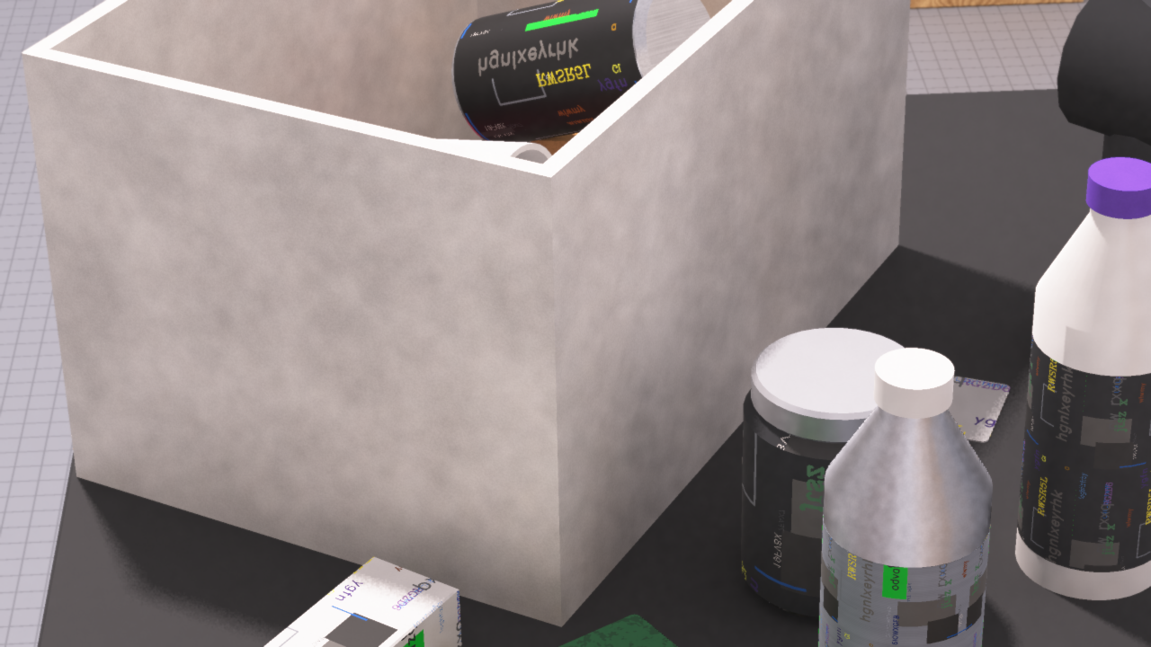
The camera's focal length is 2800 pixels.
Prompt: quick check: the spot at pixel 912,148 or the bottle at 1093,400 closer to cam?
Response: bottle at 1093,400

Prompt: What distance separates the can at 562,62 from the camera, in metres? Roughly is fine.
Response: 1.3

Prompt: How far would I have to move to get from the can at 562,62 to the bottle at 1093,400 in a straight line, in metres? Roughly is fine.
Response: 0.3

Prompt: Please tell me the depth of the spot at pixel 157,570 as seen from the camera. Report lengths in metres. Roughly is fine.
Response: 1.3

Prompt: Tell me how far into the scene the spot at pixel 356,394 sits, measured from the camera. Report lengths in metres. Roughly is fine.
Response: 1.2

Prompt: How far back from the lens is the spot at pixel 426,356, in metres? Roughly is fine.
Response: 1.2

